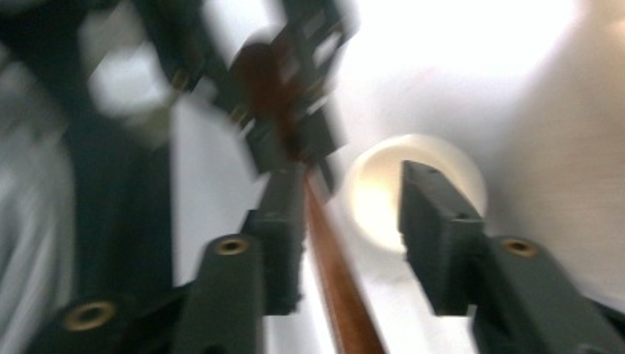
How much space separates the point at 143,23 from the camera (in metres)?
0.113

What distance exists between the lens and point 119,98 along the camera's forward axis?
3.278 ft

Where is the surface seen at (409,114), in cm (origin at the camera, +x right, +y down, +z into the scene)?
(7.9, -5.1, 28.1)

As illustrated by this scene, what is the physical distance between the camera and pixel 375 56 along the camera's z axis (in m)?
0.313

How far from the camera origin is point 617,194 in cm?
14.0

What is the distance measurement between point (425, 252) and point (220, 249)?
0.152ft

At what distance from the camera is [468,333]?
20.2 centimetres

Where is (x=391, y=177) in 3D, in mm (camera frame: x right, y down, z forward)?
(48, 0, 209)

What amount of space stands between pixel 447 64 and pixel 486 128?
0.073 m

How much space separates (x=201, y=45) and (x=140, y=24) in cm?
2.0

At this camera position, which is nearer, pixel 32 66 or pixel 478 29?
pixel 478 29

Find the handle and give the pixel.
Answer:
(338, 292)

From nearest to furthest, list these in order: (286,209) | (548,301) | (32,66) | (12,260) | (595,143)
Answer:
1. (548,301)
2. (286,209)
3. (595,143)
4. (12,260)
5. (32,66)

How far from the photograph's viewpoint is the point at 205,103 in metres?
0.131

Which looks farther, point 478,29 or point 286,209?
point 478,29

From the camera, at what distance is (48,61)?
0.360 m

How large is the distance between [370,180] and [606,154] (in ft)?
0.352

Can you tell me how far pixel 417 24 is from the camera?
331mm
